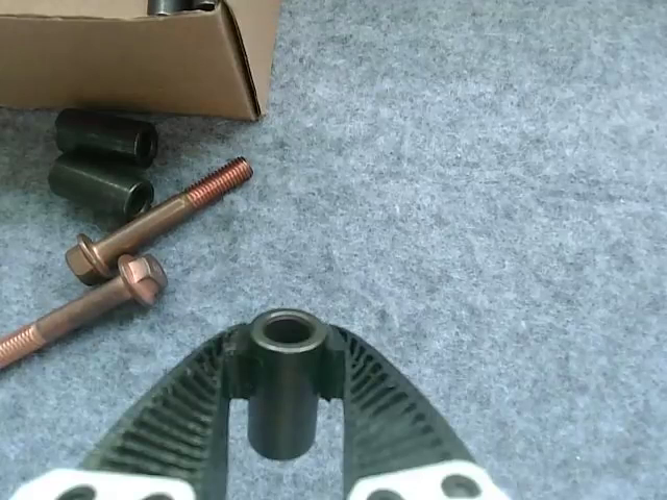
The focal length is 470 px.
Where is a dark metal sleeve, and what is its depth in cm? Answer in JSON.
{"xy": [128, 140], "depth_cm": 18.0}
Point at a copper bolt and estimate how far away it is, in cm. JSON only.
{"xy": [91, 260], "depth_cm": 16.6}
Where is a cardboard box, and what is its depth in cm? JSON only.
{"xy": [98, 54], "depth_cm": 15.6}
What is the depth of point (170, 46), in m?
0.151
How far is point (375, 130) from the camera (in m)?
0.194
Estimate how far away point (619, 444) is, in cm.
15.8
